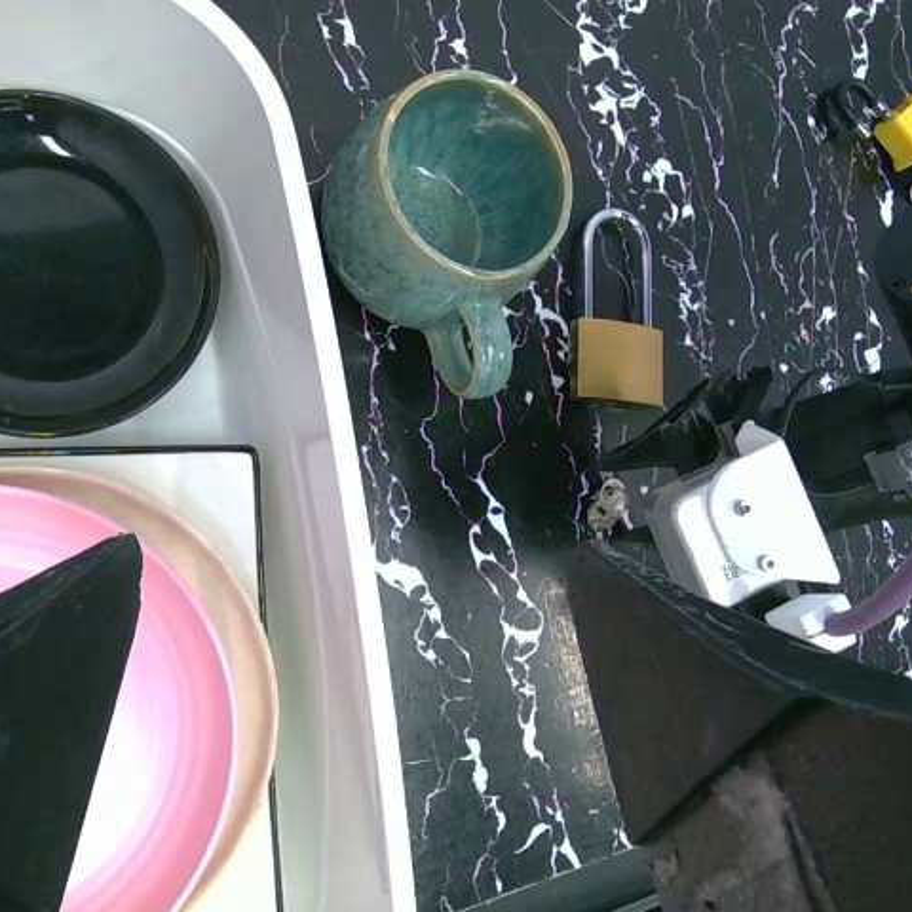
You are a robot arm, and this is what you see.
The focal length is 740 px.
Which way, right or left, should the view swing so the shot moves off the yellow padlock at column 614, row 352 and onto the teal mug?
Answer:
left
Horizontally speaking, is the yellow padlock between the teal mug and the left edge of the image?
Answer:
no
